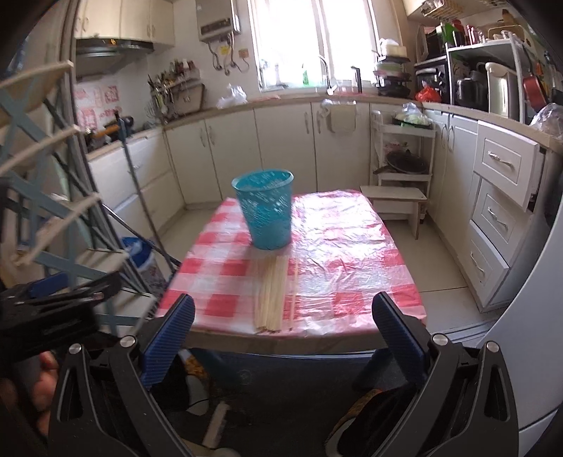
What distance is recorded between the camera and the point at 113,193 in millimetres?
978

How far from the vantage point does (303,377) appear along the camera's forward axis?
1.996ft

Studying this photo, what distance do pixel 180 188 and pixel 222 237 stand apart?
1365mm

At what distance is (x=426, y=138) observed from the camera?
1.04 metres

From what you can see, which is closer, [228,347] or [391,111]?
[228,347]

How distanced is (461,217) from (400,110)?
75.3cm

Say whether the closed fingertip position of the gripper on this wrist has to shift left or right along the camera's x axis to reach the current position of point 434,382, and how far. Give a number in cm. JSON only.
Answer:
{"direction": "right", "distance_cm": 4.9}

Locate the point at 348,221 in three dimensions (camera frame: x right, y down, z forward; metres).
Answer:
(0.180, -0.037, 0.573)

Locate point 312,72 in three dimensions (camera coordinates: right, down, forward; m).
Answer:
(0.258, -1.415, 1.479)

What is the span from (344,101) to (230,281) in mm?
1180

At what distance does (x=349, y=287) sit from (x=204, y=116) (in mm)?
1471

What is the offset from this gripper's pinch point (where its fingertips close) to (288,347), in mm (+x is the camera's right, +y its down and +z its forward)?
(9, 153, 204)

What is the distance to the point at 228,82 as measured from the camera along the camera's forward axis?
1564 millimetres

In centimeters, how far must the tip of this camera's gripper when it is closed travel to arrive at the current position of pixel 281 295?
27.0

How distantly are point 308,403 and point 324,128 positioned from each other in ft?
4.67

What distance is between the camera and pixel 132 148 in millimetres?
1088

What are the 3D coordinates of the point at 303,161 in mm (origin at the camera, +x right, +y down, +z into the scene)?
(139, -502, 1403)

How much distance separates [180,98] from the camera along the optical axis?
1557 millimetres

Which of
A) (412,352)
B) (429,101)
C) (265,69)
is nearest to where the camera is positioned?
(412,352)

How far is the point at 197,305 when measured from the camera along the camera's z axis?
0.38 metres

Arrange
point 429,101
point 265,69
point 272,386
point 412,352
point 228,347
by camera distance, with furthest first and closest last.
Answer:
1. point 265,69
2. point 429,101
3. point 272,386
4. point 228,347
5. point 412,352

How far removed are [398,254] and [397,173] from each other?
875 millimetres

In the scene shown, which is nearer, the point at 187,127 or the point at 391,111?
the point at 391,111

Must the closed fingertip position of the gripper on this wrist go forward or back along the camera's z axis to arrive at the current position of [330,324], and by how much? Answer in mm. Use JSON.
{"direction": "forward", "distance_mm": 191}

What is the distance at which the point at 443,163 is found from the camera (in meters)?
0.91

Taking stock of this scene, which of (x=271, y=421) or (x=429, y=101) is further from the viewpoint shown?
(x=429, y=101)

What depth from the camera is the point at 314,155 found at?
1.37 m
